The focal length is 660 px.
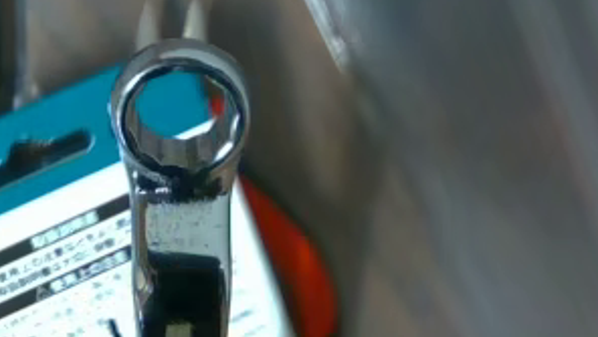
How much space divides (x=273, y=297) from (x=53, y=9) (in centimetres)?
9.2

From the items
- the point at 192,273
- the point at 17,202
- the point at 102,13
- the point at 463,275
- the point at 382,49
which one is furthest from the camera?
the point at 463,275

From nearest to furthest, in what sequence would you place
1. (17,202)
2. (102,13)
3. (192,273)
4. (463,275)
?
(192,273)
(17,202)
(102,13)
(463,275)

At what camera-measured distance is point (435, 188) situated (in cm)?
19.9

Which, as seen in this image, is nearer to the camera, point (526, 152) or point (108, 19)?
point (108, 19)

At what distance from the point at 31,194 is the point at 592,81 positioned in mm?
158

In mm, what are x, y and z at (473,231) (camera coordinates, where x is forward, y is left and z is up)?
(206, -50, -19)

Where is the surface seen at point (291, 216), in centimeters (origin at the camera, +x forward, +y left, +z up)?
(19.0, 0.3, -1.4)

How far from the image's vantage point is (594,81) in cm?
20.3

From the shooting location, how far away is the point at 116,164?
134mm

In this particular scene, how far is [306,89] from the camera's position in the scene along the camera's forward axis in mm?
182

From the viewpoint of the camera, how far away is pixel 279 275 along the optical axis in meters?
0.18

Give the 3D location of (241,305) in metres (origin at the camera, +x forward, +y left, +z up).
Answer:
(0.157, 0.014, -0.033)

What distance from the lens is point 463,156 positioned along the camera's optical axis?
0.20m

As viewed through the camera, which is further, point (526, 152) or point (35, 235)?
point (526, 152)

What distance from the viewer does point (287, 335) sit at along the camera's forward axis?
16.8cm

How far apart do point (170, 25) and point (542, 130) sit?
110 millimetres

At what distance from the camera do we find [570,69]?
0.657ft

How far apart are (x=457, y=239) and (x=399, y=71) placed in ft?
0.18

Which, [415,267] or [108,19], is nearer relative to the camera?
[108,19]

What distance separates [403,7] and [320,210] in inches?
2.35

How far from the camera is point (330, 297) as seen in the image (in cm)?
19.0
